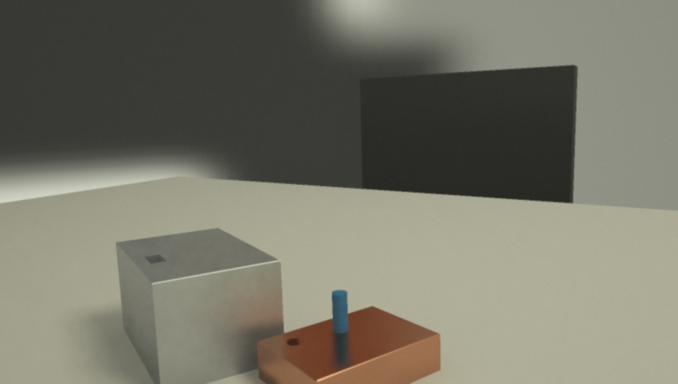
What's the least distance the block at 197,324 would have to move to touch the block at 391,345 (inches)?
~0.3 inches.
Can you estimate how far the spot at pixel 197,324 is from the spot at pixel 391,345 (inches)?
~4.2 inches.
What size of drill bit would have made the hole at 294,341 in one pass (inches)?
~0.4 inches.
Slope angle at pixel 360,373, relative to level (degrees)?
~90°.
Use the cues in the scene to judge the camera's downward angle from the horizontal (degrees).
~9°.
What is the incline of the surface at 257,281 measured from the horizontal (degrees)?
~90°.
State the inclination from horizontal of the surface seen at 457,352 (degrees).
~0°.
